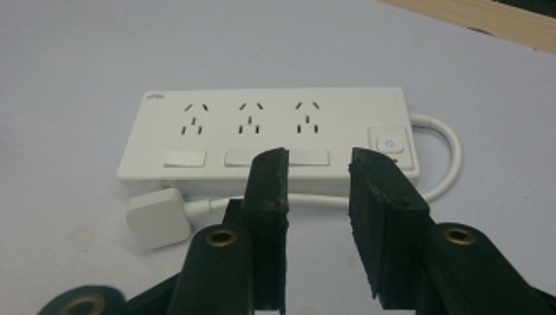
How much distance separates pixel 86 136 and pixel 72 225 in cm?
8.5

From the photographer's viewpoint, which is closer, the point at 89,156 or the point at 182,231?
the point at 182,231

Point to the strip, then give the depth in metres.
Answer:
(267, 127), 0.281 metres

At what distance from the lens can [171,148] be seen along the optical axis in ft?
0.91

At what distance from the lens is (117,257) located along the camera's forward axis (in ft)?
0.84

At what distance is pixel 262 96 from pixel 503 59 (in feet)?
0.75

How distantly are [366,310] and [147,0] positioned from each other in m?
0.41

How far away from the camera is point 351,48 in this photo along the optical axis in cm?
36.3

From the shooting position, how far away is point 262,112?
29.1 centimetres

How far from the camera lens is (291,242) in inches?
9.99

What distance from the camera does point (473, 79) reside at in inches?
12.84

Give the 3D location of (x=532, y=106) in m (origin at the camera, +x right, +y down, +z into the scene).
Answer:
(0.213, -0.042, 0.304)

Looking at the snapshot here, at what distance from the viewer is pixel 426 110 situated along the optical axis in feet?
1.02

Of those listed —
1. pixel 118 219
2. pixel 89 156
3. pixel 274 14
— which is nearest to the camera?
pixel 118 219

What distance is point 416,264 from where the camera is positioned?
0.07 m

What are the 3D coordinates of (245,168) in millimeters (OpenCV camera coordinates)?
(-23, 8, 261)

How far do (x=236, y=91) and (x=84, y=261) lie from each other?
167mm

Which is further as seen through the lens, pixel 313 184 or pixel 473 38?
pixel 473 38
